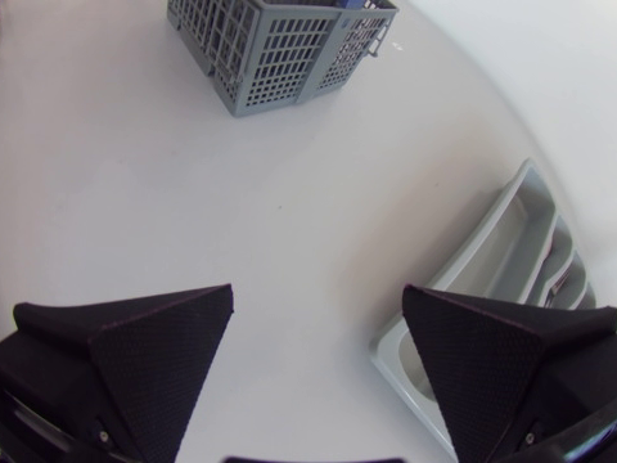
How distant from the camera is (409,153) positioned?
1.003ft

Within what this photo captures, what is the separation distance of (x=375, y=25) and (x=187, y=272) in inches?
10.19

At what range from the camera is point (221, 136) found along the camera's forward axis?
0.23 meters

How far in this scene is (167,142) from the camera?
21.6 cm

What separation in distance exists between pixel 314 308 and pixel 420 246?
12.4 cm

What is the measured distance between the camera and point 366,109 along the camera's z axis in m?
0.31

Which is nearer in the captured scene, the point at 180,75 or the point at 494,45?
the point at 180,75

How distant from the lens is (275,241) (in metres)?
0.22

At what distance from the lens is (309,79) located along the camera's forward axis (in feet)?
0.77

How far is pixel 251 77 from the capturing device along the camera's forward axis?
0.650 feet

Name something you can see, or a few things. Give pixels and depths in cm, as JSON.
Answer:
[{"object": "basket", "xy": [275, 37], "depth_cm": 16.8}]

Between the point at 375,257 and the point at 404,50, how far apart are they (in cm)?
37.4

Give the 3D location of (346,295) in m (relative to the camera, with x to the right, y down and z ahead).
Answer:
(0.029, 0.050, 0.223)

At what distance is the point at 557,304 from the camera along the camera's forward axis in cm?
30.6

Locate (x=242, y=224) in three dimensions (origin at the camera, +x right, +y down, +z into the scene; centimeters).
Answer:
(-4.9, -0.5, 21.5)

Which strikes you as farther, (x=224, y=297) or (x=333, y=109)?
(x=333, y=109)

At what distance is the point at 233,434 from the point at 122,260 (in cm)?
14.1

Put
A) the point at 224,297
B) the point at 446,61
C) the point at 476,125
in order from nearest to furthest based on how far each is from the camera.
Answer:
the point at 224,297 < the point at 476,125 < the point at 446,61
